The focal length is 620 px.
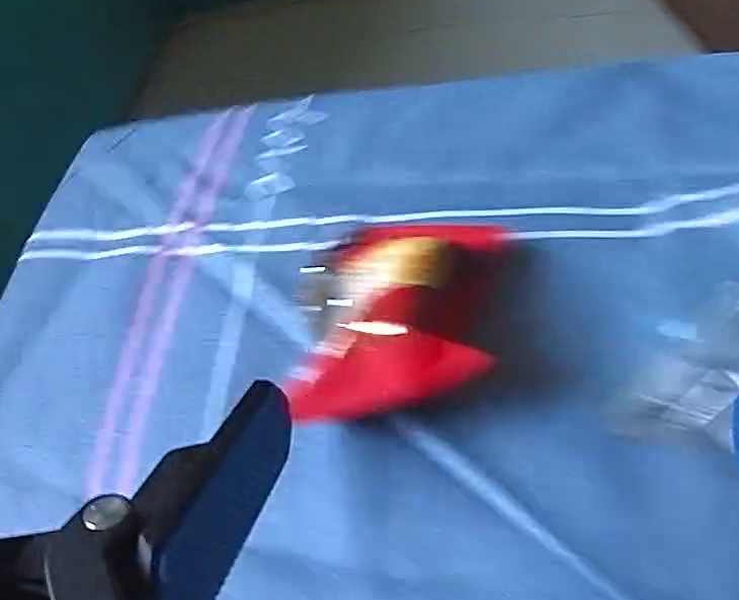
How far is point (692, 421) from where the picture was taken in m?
0.174

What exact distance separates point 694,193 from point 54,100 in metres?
1.090

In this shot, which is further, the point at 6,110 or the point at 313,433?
the point at 6,110

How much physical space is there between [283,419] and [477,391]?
0.098 m

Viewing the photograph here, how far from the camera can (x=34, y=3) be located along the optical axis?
0.900 metres

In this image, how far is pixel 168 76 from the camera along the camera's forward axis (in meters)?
1.376

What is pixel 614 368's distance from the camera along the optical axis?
19.3 cm

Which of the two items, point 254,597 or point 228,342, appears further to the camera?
point 228,342

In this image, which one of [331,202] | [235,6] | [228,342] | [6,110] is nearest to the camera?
[228,342]

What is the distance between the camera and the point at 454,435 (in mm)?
192

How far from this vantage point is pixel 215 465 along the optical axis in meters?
0.092

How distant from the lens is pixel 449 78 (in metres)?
1.175

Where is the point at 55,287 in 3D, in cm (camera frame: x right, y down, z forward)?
(-15.1, -0.1, 27.1)

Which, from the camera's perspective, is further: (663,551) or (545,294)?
(545,294)

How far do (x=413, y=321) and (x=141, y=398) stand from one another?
114mm

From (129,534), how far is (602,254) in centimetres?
19.6

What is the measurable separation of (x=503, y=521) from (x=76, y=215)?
0.837 feet

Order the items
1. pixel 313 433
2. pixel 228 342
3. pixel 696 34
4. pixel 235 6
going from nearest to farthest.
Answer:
pixel 313 433 < pixel 228 342 < pixel 696 34 < pixel 235 6

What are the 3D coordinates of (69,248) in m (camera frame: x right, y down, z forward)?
(-0.151, -0.021, 0.285)

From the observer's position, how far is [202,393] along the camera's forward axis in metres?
0.220

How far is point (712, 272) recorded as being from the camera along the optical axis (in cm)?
20.5

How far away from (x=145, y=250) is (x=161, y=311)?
3.9 cm

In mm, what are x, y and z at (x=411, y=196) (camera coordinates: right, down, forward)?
(17, -44, 261)
